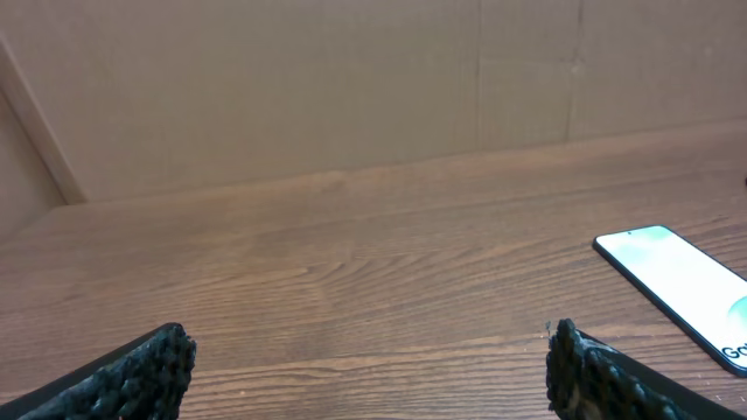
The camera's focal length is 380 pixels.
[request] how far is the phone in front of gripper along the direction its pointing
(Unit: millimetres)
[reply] 178 millimetres.
